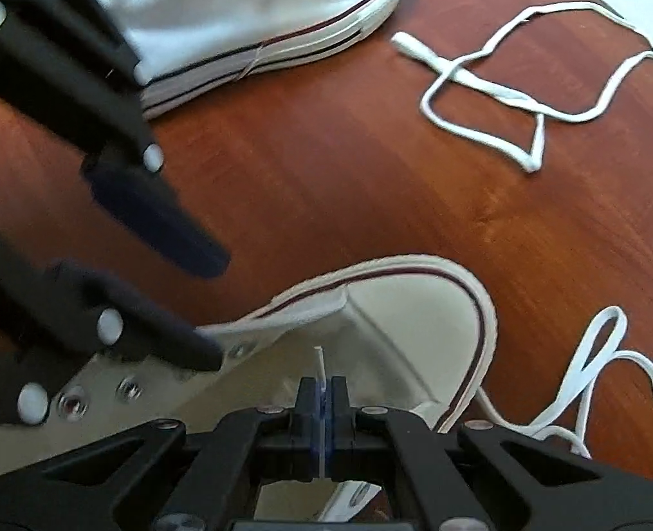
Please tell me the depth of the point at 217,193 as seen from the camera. about 24.6 centimetres
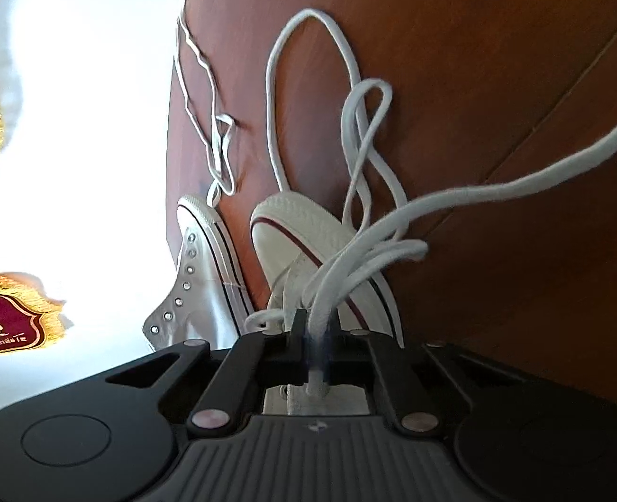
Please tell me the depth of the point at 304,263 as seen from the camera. about 17.9 centimetres
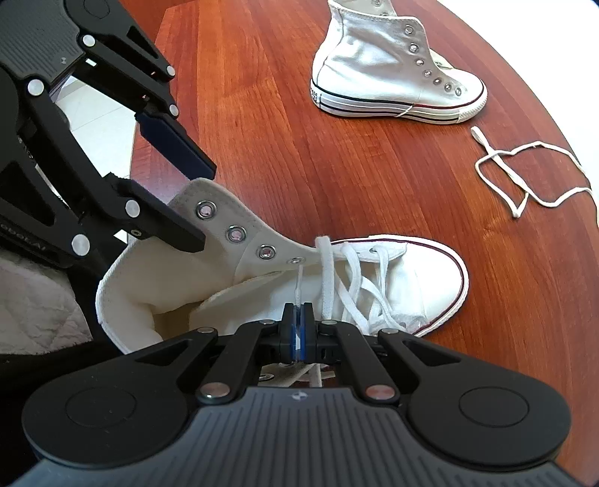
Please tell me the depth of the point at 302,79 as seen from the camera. about 31.8 centimetres
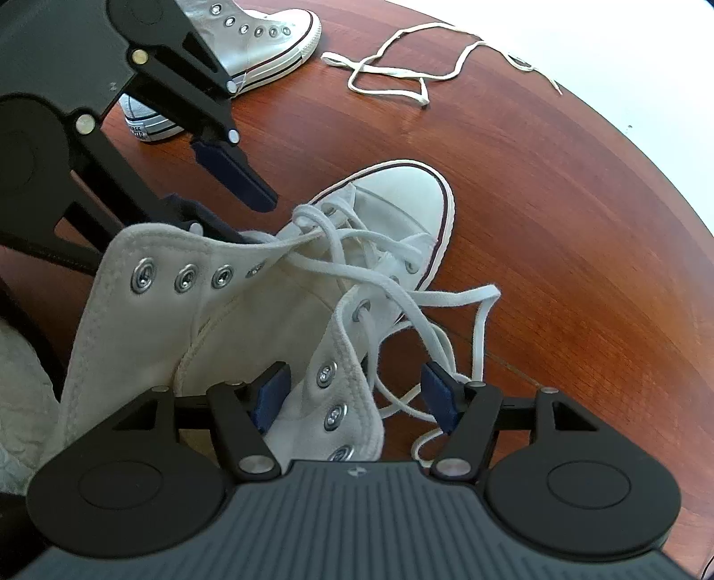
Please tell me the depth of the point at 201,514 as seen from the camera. about 4.1 centimetres
